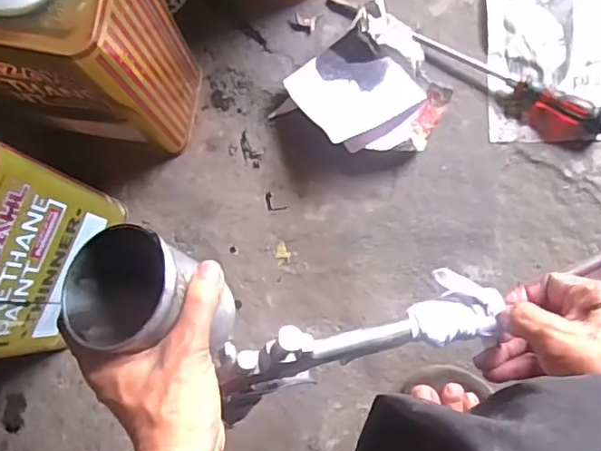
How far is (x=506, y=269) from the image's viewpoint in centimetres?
60.1

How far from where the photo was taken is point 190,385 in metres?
0.339

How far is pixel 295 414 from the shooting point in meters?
0.586

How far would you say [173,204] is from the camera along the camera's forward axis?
61.7cm

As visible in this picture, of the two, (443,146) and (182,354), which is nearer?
(182,354)

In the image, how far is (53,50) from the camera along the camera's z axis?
376mm

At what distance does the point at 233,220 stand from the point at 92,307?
248 millimetres

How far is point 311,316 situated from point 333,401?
9.1 cm

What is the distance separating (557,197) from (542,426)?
46.0cm

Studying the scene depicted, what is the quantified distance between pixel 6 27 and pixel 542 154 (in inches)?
19.54

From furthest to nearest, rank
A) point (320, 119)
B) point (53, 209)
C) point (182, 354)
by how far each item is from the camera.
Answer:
point (320, 119), point (53, 209), point (182, 354)

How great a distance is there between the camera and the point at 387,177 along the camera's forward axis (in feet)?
2.011

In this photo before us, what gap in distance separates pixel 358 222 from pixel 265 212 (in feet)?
0.322

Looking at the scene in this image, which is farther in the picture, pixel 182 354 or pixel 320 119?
pixel 320 119

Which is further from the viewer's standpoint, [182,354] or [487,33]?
[487,33]

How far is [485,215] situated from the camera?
23.87 inches

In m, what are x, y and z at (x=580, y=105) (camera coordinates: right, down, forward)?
(0.283, -0.118, 0.595)

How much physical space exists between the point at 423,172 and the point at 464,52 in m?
0.134

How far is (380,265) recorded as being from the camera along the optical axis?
60.4cm

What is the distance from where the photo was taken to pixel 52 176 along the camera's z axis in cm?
45.5

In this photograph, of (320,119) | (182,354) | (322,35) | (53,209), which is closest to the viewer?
(182,354)

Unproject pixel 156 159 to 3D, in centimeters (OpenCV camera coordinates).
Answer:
(-15.3, -6.8, 63.4)

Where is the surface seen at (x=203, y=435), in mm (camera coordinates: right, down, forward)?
(-57, 125, 336)
